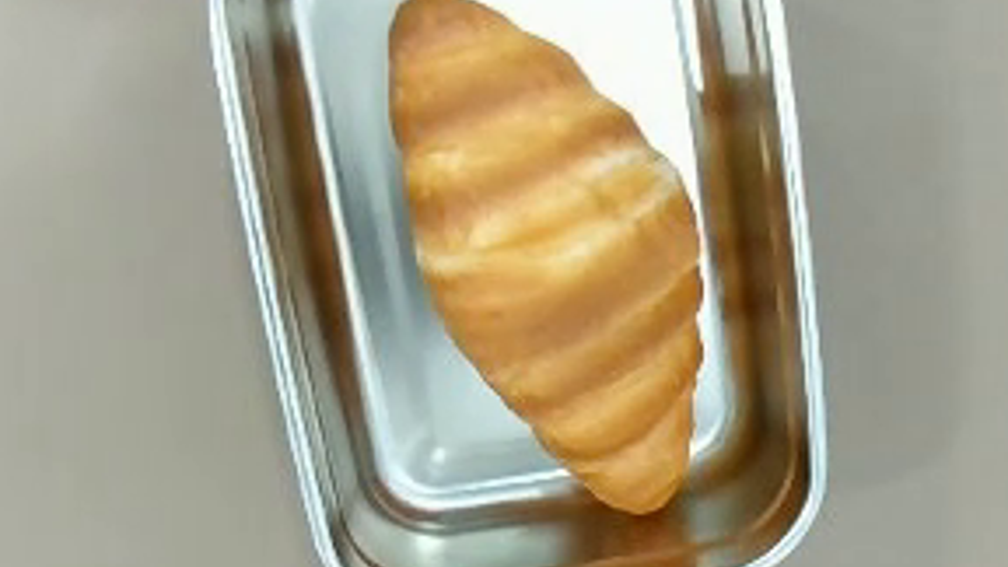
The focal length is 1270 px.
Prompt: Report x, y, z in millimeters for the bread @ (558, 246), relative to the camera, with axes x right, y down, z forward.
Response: 14, -13, 296

